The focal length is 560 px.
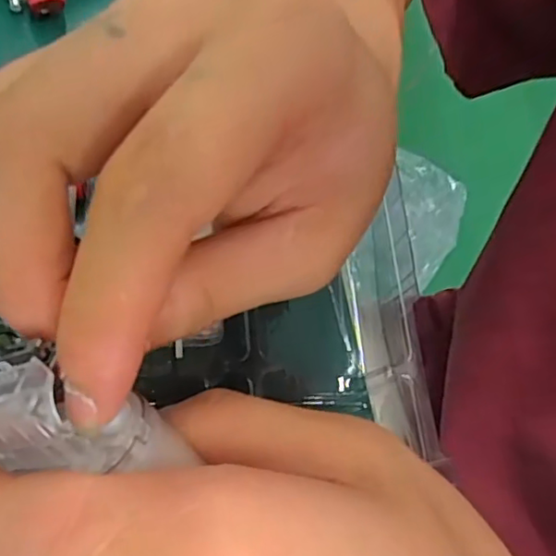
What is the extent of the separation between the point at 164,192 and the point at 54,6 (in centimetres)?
22.9

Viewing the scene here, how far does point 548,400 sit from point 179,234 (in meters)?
0.249

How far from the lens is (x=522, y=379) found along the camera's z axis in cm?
30.4

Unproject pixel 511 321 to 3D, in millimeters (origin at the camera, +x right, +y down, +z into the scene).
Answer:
(107, 27, 310)

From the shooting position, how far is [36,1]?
27.0 centimetres

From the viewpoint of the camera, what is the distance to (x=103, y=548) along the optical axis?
83 mm

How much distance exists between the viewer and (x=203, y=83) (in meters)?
0.101

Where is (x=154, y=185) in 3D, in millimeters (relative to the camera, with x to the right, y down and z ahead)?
(-21, -14, 92)

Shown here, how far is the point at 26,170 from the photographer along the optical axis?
9.5 cm

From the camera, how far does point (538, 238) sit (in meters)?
0.293

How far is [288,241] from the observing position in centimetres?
13.7

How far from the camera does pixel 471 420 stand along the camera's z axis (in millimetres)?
326

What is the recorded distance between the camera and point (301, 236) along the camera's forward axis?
0.454 feet

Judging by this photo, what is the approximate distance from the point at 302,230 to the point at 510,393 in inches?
8.37

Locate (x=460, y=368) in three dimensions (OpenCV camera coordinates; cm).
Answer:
(9.4, 5.5, 33.8)
